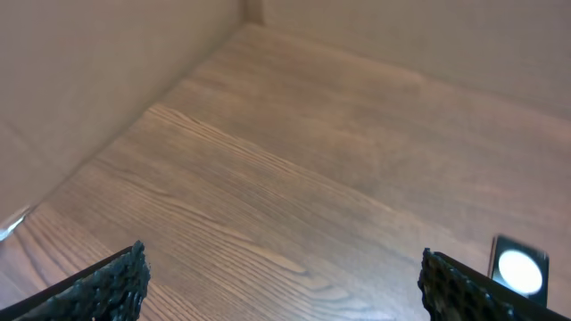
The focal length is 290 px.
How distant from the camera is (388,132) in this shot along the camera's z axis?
0.584 m

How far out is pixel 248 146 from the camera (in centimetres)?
57.0

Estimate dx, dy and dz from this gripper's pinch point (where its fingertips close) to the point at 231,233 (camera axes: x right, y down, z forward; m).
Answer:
(-0.088, 0.083, 0.375)

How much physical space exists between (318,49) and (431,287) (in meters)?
0.739

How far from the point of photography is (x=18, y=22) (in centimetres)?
39.4

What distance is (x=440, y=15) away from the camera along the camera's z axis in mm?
588

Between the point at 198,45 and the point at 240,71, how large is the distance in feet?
0.433

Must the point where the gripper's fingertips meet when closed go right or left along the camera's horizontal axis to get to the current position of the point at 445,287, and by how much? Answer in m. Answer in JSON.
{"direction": "right", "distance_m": 0.047}

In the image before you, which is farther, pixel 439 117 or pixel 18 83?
pixel 439 117

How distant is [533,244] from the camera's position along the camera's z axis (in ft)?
1.470

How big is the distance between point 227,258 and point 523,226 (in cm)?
47.8

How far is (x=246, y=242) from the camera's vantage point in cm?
46.1

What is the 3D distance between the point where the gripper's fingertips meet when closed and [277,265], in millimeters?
366

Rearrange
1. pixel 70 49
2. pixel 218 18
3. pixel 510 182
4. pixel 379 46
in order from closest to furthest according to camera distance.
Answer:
pixel 70 49, pixel 510 182, pixel 379 46, pixel 218 18

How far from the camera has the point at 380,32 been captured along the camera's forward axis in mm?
675

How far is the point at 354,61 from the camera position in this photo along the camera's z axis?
0.719 meters

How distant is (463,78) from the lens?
65.1 centimetres

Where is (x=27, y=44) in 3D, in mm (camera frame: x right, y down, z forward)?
(-370, -167, 411)

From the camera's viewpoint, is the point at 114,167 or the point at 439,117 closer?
the point at 114,167

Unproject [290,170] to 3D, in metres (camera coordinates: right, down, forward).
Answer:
(0.008, 0.018, 0.536)

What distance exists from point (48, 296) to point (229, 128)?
551mm

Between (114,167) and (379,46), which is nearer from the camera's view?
(114,167)

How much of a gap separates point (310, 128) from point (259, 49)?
30.2 cm

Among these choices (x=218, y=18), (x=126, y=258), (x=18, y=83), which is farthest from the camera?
(x=218, y=18)

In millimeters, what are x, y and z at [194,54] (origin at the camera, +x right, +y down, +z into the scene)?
(-231, -266, 723)

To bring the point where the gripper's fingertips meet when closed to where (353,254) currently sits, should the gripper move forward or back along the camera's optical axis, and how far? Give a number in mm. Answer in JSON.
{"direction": "forward", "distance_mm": 350}

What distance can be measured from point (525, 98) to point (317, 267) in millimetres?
582
